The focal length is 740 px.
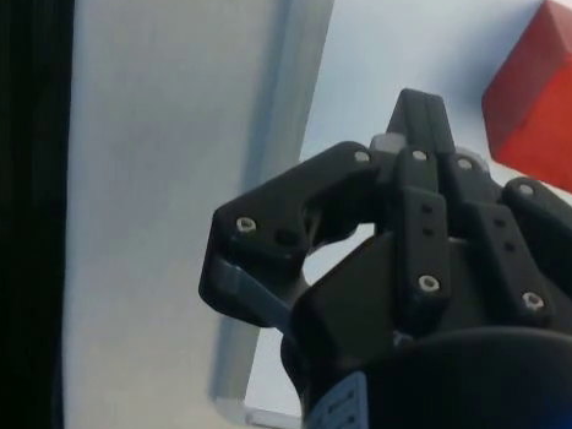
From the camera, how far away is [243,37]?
322mm

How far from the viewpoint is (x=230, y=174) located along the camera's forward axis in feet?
1.21

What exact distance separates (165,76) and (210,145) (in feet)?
0.13

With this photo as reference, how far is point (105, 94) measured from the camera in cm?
34.9

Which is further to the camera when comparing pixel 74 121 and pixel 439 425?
pixel 74 121

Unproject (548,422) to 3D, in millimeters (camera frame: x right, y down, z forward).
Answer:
(37, 29, 102)

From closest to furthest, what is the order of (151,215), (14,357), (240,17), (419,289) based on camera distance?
(419,289)
(240,17)
(151,215)
(14,357)

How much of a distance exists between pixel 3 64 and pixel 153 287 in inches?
39.85

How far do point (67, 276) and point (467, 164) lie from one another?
29.6 cm

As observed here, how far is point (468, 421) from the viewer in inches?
4.01

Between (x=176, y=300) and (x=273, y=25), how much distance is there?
18.0 cm

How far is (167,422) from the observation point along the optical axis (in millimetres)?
500

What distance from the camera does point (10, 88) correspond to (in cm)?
133.0

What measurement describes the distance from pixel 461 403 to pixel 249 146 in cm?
26.1

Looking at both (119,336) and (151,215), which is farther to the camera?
(119,336)

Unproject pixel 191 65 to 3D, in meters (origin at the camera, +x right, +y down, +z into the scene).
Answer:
(-0.041, -0.066, 0.334)

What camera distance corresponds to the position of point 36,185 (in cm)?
144.4

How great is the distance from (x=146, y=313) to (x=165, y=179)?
0.327 ft

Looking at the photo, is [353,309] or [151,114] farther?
[151,114]

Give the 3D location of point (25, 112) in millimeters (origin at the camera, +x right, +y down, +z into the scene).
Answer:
(-458, -179, 1353)

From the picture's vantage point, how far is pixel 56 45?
127.0cm

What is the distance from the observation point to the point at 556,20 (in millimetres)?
272

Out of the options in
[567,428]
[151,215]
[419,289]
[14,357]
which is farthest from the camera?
[14,357]
